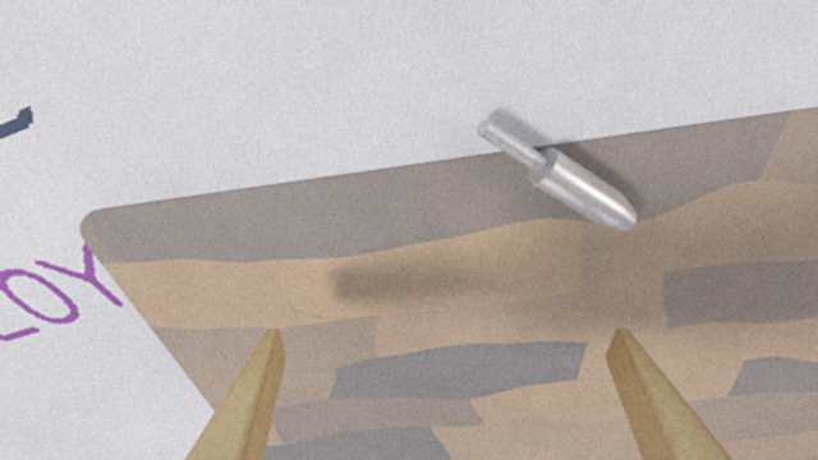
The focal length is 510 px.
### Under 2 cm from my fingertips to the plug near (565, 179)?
Nope.

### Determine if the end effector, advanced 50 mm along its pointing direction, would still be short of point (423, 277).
Nope.

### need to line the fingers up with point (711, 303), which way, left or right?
It's right for point (711, 303).

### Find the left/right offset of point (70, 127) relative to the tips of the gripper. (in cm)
For point (70, 127): 8.6 cm to the left.

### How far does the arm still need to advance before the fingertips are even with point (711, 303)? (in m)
I'd say 0.021 m.

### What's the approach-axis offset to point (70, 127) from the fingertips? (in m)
0.020 m from the fingertips.

